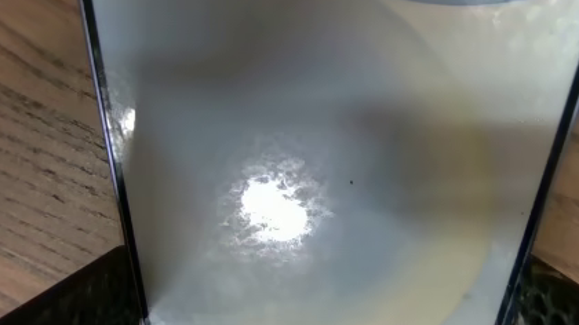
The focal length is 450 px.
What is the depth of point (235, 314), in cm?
8.4
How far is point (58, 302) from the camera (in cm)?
6.8
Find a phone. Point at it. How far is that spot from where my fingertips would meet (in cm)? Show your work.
Where the fingertips would meet: at (324, 273), depth: about 9.5 cm
Phone: at (348, 13), depth: about 6.3 cm
Forward = object depth - fingertip depth = 6.3 - 9.5 = -3.2 cm
Right of the fingertips: about 0.4 cm
Down from the fingertips: about -4.8 cm
Straight-line distance = sqrt(forward^2 + right^2 + down^2) = sqrt((-3.2)^2 + 0.4^2 + (-4.8)^2) = 5.8 cm
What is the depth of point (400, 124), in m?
0.070
